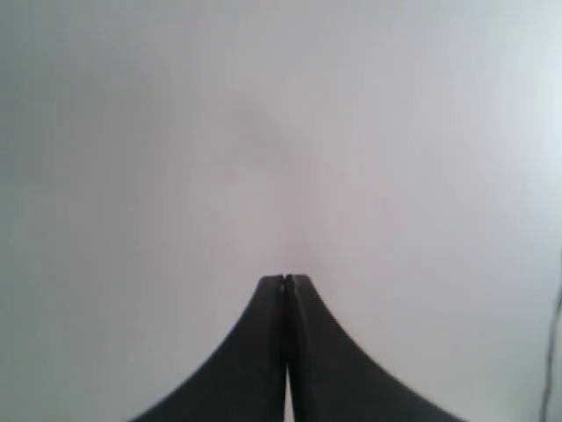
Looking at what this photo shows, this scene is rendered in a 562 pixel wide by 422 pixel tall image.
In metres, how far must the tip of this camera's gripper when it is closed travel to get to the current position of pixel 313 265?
0.56

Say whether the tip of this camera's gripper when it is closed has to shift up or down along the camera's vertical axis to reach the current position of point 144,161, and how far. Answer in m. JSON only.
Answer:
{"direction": "up", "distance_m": 0.072}

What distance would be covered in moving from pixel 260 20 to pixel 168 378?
522 mm

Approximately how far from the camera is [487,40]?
70.3 centimetres

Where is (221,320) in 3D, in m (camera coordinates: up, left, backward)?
(-0.192, 0.086, -0.645)

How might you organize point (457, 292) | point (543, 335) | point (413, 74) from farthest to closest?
point (543, 335) → point (457, 292) → point (413, 74)

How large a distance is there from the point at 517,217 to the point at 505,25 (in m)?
0.33

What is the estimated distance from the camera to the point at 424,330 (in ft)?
2.48

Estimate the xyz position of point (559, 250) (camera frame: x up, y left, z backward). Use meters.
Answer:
(-0.113, -0.540, -0.841)

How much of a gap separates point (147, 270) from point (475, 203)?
0.55 meters

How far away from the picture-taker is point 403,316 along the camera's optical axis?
737 millimetres

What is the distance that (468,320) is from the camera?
788 millimetres

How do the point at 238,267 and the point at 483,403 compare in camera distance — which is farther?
the point at 483,403

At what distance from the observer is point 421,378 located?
0.76 m

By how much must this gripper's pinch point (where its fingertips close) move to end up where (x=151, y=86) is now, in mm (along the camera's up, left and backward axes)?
(168, 168, -445)

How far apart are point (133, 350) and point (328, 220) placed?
339 mm

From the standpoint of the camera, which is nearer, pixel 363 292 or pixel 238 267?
pixel 238 267

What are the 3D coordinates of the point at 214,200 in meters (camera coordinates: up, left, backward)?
(-0.013, 0.092, -0.612)

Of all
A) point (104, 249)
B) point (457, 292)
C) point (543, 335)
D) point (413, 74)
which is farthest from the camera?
point (543, 335)

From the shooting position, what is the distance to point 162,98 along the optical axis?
570 mm

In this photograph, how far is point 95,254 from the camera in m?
0.58

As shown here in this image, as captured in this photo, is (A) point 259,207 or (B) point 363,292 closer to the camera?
(A) point 259,207

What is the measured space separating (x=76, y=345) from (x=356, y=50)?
0.57 metres

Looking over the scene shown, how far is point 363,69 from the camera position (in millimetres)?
647

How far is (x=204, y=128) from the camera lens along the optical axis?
1.937 feet

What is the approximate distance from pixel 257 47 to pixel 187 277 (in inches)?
13.27

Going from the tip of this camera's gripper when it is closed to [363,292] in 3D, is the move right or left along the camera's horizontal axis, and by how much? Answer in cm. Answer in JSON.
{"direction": "right", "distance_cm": 13.7}
